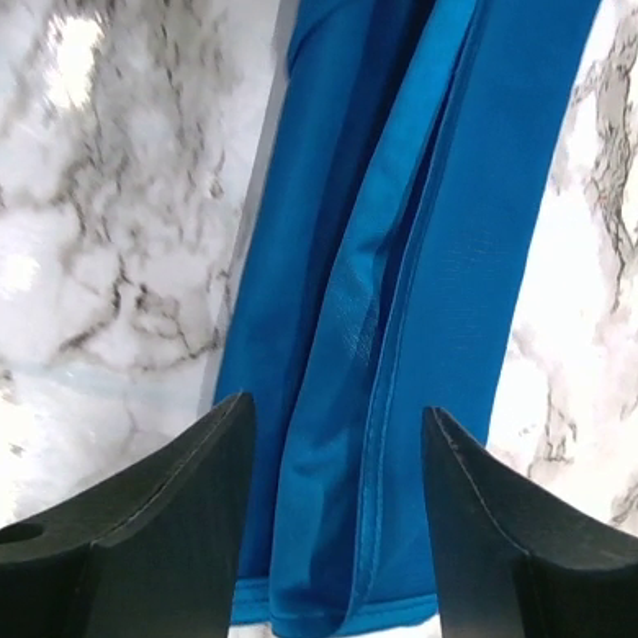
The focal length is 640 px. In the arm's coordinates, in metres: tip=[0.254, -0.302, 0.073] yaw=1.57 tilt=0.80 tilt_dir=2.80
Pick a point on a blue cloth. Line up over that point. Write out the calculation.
Blue cloth: pixel (434, 54)
Where the gripper would land: (287, 384)
Error right in the image ≈ 0.043 m
Error up in the image ≈ 0.096 m
Image right, in the arm's axes = (cos(yaw), sin(yaw)) = (cos(1.57), sin(1.57)) = (0.001, 1.000)
Image up, in the arm's axes = (-sin(yaw), cos(yaw)) = (-1.000, 0.001)
Move = error right × image right + error up × image up = 0.043 × (0.001, 1.000) + 0.096 × (-1.000, 0.001) = (-0.096, 0.043) m
Goal = tip + move = (0.254, -0.302) + (-0.096, 0.043) = (0.158, -0.259) m
Length of the move = √((-0.096)² + 0.043²) = 0.105 m
Already lined up (within 0.02 m)? 0.105 ≥ 0.02, so no
